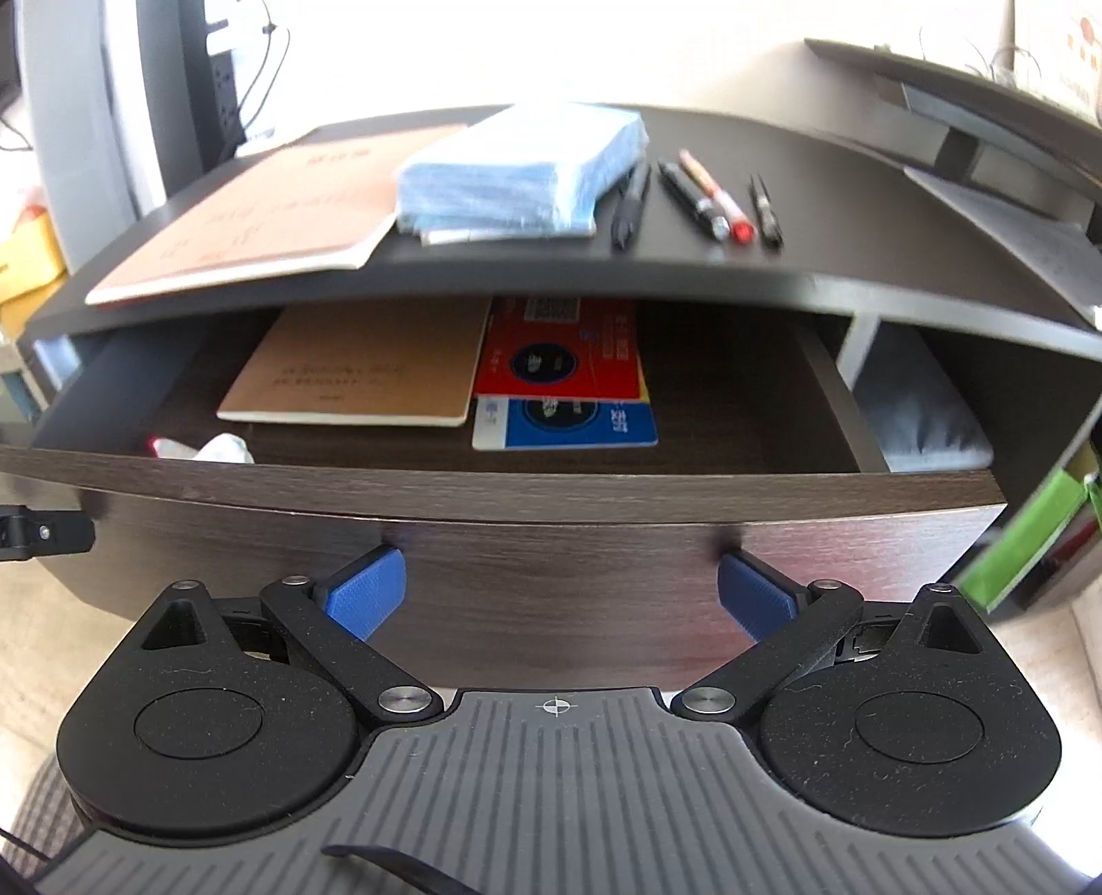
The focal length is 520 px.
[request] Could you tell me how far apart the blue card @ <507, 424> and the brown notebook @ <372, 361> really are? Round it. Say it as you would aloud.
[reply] four inches
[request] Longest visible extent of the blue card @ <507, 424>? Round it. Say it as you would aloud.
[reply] five inches
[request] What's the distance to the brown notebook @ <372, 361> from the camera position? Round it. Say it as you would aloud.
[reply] fourteen inches
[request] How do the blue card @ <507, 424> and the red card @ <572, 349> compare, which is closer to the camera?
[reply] the blue card
